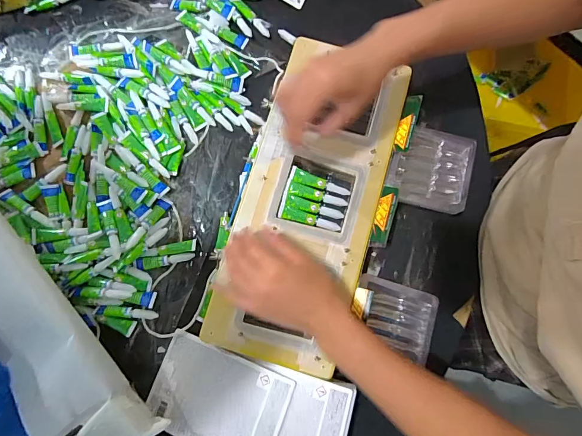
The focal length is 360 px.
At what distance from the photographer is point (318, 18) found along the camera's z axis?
1.813 feet

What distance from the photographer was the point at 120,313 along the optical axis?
1.487 ft

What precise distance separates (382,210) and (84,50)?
18.84 inches

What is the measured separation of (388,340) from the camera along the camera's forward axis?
451mm

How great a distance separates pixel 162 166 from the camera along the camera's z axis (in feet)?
1.571

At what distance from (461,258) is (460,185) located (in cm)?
10.0

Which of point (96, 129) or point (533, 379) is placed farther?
point (96, 129)

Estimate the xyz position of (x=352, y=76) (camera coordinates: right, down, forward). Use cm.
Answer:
(5.8, -13.6, 34.2)

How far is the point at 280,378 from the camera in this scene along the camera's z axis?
1.393ft

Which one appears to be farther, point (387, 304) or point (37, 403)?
point (387, 304)

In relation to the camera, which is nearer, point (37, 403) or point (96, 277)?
point (37, 403)

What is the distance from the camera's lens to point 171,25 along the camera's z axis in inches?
20.81

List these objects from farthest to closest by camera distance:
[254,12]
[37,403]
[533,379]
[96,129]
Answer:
[254,12] > [96,129] > [533,379] > [37,403]

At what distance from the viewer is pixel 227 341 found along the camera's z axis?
425mm

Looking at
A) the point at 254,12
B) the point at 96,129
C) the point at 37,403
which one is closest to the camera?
the point at 37,403

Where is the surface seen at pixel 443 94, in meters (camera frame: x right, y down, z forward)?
(0.224, -0.183, 0.528)

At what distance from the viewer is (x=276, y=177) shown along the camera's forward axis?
1.517 feet

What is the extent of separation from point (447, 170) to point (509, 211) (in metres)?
0.091

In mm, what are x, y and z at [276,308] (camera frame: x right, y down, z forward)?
(-15, 91, 357)

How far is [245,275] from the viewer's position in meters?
0.369

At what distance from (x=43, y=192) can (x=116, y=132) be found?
12.6 cm

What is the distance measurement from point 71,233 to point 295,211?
295 mm

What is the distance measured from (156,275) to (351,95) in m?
0.330
